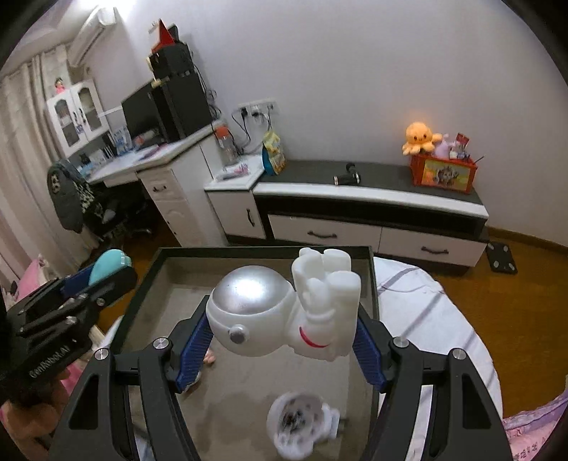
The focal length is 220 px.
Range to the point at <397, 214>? Roughly 87.2 centimeters
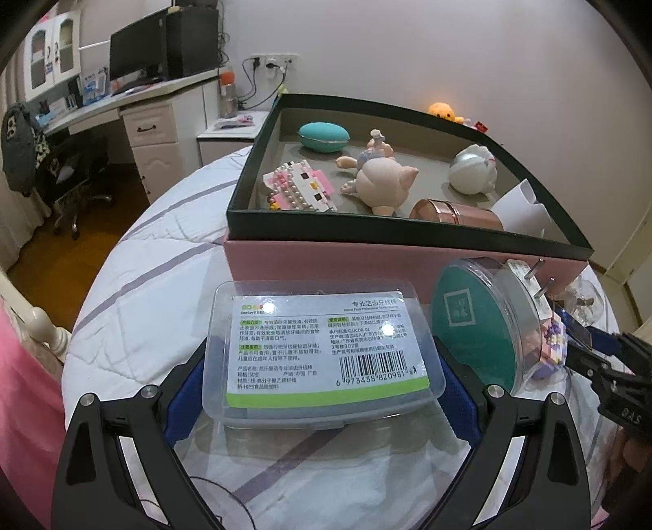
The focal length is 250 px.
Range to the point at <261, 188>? Roughly 14.1 centimeters
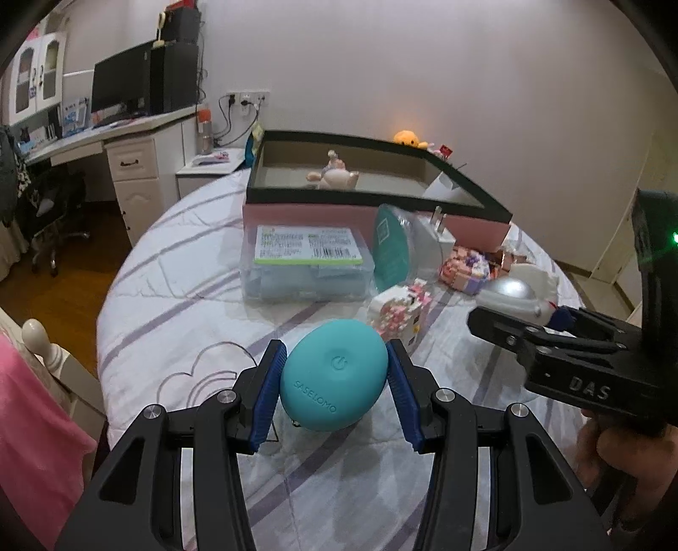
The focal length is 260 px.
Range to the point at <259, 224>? Roughly 19.1 centimeters
